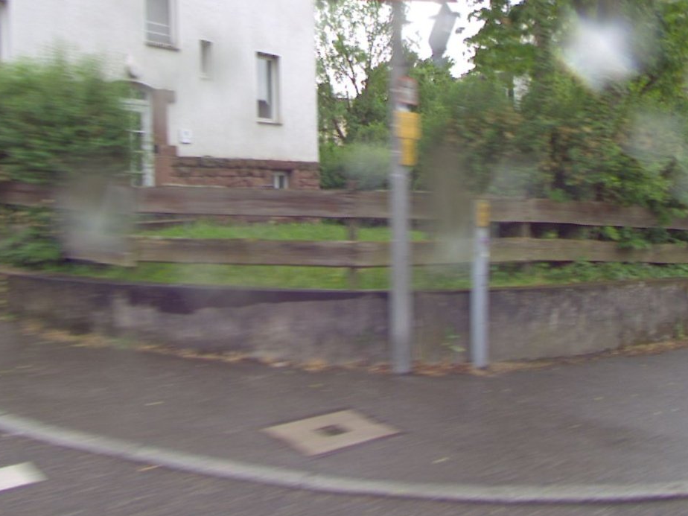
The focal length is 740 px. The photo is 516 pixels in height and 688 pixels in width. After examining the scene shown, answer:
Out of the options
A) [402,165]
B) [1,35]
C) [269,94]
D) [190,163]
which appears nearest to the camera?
[402,165]

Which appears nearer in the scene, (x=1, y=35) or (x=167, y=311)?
(x=167, y=311)

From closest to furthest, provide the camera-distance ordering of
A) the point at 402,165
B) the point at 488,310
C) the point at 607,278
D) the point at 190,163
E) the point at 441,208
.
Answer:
the point at 402,165, the point at 488,310, the point at 441,208, the point at 607,278, the point at 190,163

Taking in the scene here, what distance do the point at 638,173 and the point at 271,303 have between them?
4.78 metres

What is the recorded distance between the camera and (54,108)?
21.4 feet

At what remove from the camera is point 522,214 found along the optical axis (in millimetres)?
7524

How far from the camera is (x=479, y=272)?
783 cm

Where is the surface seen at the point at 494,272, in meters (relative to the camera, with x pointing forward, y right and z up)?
(7.67, 1.52, -0.13)

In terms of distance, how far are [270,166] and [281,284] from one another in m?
11.8

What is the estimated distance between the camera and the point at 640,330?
26.4ft

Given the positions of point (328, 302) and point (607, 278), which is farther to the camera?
point (607, 278)

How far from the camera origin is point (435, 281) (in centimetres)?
691

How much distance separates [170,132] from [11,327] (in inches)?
377

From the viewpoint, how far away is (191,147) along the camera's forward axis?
15.6m

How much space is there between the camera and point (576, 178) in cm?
791

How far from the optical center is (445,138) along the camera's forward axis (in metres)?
7.88

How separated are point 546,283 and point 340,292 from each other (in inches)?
80.0

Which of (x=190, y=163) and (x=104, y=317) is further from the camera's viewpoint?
(x=190, y=163)

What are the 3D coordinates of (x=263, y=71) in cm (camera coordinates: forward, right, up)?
(1970, -220, 487)

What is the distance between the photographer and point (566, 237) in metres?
8.01

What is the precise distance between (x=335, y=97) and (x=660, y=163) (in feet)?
105

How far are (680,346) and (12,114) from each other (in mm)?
7190

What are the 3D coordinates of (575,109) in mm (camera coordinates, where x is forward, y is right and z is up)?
(8207, 2519, 1579)
